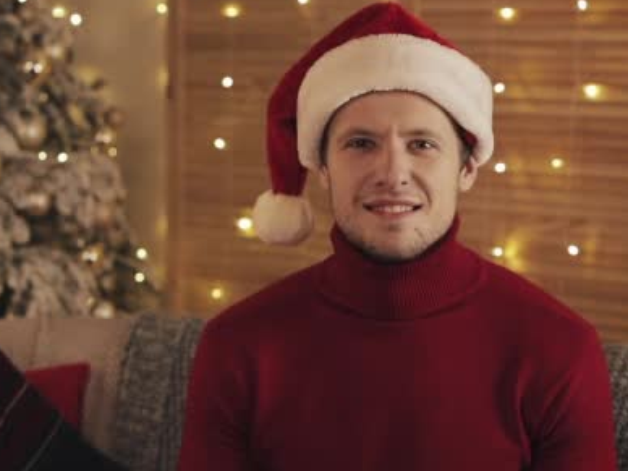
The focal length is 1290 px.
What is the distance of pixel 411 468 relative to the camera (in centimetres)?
163

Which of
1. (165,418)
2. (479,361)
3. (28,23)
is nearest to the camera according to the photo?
(479,361)

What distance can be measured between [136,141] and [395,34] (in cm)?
288

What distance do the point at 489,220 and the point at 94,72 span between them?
1625 mm

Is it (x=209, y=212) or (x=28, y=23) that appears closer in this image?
(x=28, y=23)

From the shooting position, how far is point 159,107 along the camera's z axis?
14.6 feet

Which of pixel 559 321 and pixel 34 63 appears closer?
pixel 559 321

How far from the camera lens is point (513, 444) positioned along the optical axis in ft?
5.35

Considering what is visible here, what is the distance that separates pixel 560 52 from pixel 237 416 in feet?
7.39

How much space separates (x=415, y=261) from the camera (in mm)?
1666

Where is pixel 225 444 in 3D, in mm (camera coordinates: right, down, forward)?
(-116, 275, 1695)

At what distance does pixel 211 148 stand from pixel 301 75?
245cm

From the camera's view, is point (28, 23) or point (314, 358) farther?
point (28, 23)

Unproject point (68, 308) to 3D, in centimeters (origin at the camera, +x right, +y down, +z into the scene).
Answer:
(-69, 21, 362)

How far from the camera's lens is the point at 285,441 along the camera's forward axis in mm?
1676

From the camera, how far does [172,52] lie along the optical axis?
4318mm

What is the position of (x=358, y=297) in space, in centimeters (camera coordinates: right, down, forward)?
(6, 8, 169)

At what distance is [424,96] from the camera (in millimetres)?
1682

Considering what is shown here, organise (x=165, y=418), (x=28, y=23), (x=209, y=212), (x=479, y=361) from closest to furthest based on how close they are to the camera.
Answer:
(x=479, y=361)
(x=165, y=418)
(x=28, y=23)
(x=209, y=212)

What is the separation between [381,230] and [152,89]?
2936 millimetres

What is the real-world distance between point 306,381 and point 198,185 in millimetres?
2677

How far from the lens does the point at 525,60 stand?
3.73 m

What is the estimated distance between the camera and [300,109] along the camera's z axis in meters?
1.78
